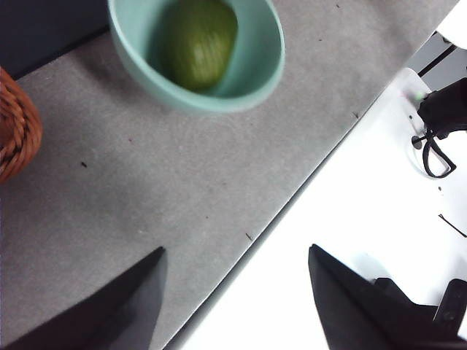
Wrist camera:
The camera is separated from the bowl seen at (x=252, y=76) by 27.4 cm.
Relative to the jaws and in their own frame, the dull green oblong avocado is 2.7 cm left, 8.9 cm up and 16.4 cm forward.
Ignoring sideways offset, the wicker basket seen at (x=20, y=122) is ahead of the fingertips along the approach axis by 9.7 cm.
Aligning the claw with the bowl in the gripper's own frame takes 1.0 cm right and 5.1 cm up.
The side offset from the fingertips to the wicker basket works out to 13.5 cm left.
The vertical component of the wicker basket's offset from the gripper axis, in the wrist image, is 3.0 cm up.
